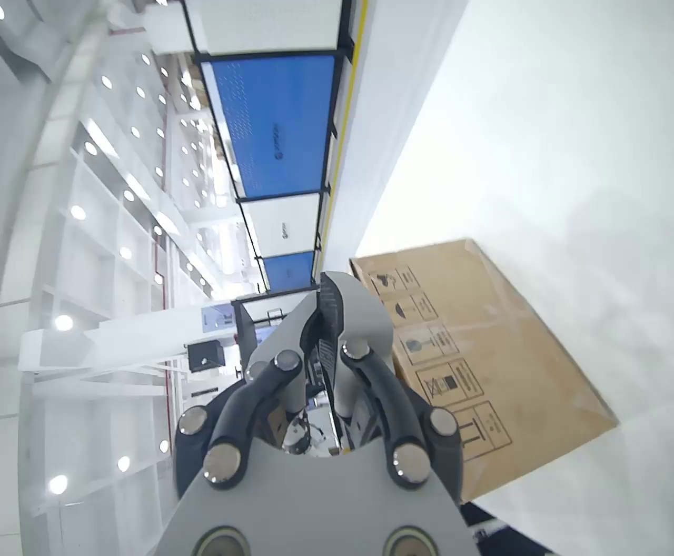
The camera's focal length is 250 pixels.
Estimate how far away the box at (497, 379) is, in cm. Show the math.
Real size ≈ 21.8 cm
Endpoints: (427, 246), (542, 465)
Size in pixels = √((542 − 427)² + (465 − 246)²) = 247 px
Distance = focal length × real size / size in pixels = 250 × 21.8 / 247 = 22.1 cm
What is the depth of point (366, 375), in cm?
7.7
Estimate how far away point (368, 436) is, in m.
0.075
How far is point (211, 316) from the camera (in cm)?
355.7
